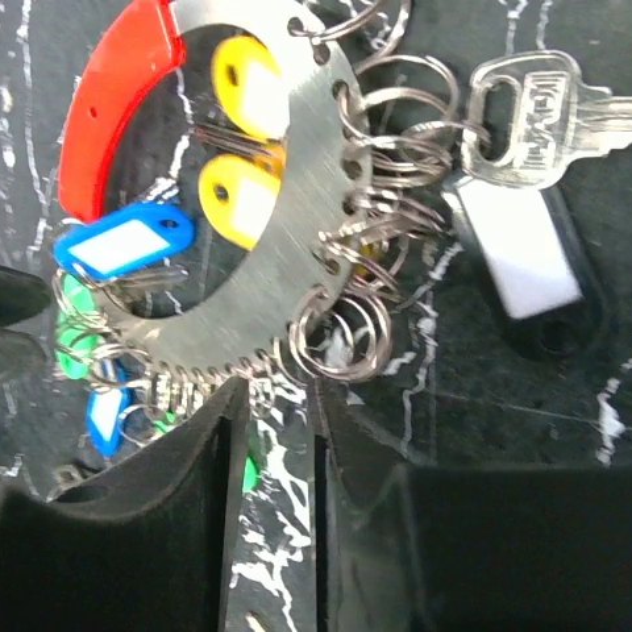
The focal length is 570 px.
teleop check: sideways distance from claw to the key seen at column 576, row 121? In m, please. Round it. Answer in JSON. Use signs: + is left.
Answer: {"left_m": -0.06}
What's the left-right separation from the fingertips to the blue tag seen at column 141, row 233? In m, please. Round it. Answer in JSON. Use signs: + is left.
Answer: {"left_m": 0.04}
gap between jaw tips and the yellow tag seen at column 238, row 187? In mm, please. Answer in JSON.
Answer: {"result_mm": 53}
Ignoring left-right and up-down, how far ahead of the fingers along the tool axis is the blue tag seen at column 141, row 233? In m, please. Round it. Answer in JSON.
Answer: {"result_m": 0.05}
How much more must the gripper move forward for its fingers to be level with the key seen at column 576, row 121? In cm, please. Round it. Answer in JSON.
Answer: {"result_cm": 1}
